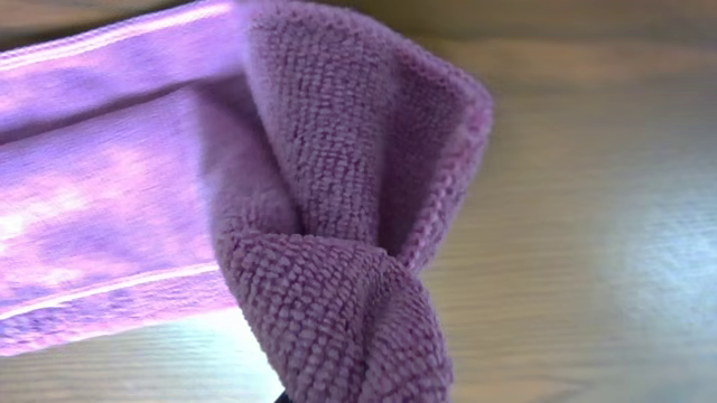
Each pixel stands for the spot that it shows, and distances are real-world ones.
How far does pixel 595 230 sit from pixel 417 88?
0.118 meters

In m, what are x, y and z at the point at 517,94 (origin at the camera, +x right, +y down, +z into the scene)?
(0.065, -0.042, 0.146)

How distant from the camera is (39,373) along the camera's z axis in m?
0.194

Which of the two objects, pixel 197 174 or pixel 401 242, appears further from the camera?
pixel 197 174

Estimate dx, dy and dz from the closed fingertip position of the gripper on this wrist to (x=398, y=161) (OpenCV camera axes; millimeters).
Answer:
(15, -48, 32)

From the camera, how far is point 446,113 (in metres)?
0.125

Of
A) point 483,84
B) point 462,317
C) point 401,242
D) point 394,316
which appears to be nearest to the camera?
point 394,316

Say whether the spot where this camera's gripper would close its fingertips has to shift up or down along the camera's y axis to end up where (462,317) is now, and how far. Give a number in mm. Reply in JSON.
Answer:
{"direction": "down", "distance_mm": 28}

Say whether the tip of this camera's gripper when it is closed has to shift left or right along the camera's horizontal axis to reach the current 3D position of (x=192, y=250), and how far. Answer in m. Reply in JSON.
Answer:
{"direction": "left", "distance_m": 0.072}

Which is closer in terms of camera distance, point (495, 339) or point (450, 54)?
point (450, 54)

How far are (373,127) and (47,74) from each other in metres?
0.122

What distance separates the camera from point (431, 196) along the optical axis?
0.406 ft

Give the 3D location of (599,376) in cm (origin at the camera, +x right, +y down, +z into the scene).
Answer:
(14.9, 10.8, 21.9)

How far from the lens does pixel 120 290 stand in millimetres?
170

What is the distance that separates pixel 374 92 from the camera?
0.126 m

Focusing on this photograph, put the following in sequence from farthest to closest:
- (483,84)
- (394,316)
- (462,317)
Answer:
(462,317), (483,84), (394,316)

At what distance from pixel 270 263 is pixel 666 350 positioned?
0.249m

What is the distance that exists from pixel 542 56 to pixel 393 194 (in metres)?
0.081

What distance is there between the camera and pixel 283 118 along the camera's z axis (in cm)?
12.0

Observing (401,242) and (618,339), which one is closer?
(401,242)

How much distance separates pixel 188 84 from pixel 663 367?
0.300m

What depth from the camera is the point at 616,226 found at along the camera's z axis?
174mm

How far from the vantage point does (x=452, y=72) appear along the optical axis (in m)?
0.128

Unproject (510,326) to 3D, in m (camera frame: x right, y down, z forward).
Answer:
(0.085, 0.069, 0.197)

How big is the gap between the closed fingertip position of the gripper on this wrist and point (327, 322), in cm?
1.8

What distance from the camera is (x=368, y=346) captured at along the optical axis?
71 millimetres

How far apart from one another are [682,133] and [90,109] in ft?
0.805
